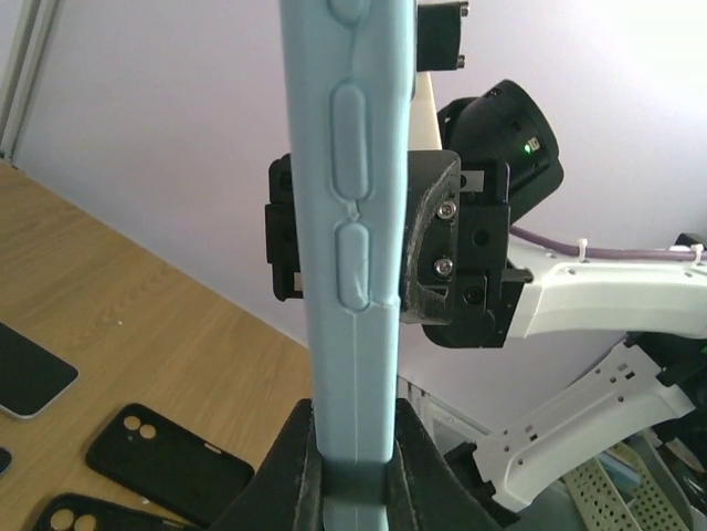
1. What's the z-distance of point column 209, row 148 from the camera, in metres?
Close to 0.650 metres.
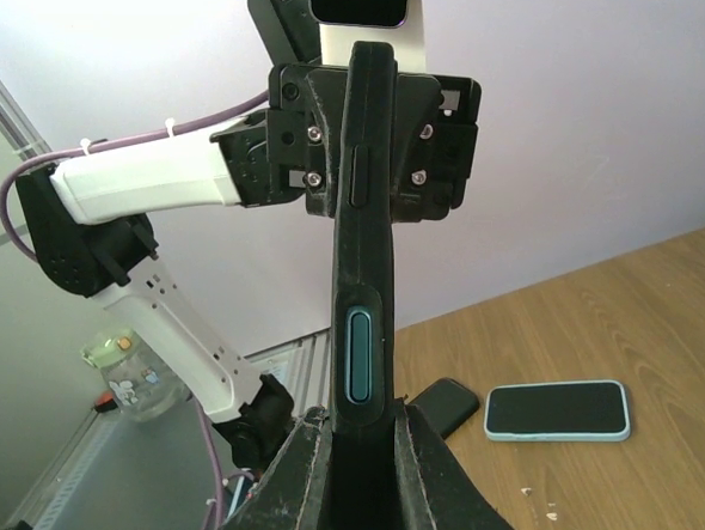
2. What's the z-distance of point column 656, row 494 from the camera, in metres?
Close to 0.410 metres.
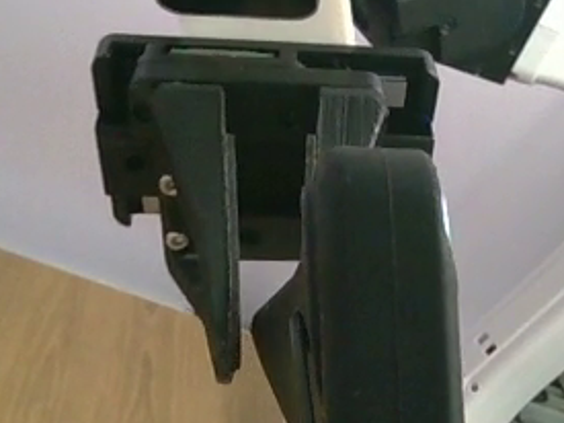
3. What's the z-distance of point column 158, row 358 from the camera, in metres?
Close to 0.701 metres.
